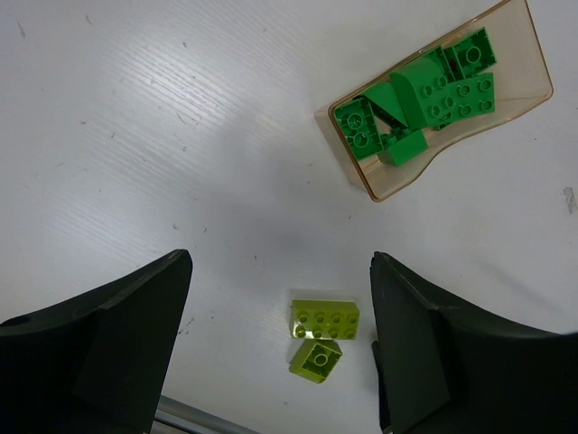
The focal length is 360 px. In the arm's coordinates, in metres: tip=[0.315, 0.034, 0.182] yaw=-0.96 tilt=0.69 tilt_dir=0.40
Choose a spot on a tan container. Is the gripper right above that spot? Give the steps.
Tan container: pixel (525, 86)
Going straight down, the gripper lands at: (250, 198)
Gap right in the picture ≈ 0.232 m
Gap up in the picture ≈ 0.098 m
Picture right, in the arm's axes = (cos(yaw), sin(yaw)) = (cos(-0.96), sin(-0.96)) = (0.574, -0.819)
Picture up, in the arm's axes = (-sin(yaw), cos(yaw)) = (0.819, 0.574)
Move = gap right · picture right + gap up · picture up = 0.232 · (0.574, -0.819) + 0.098 · (0.819, 0.574) = (0.213, -0.134) m
Goal = tip + move = (0.315, 0.034) + (0.213, -0.134) = (0.528, -0.100) m
Distance to move = √(0.213² + (-0.134)²) = 0.252 m
Lined up (within 0.02 m)? 0.252 ≥ 0.02, so no
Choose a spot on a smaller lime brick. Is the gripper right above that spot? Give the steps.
Smaller lime brick: pixel (316, 359)
Going straight down, the gripper lands at: (250, 198)
Gap right in the picture ≈ 0.062 m
Gap up in the picture ≈ -0.158 m
Picture right, in the arm's axes = (cos(yaw), sin(yaw)) = (cos(-0.96), sin(-0.96)) = (0.574, -0.819)
Picture up, in the arm's axes = (-sin(yaw), cos(yaw)) = (0.819, 0.574)
Move = gap right · picture right + gap up · picture up = 0.062 · (0.574, -0.819) + (-0.158) · (0.819, 0.574) = (-0.094, -0.141) m
Goal = tip + move = (0.315, 0.034) + (-0.094, -0.141) = (0.221, -0.107) m
Distance to move = √((-0.094)² + (-0.141)²) = 0.169 m
Lined up (within 0.02 m)? 0.169 ≥ 0.02, so no
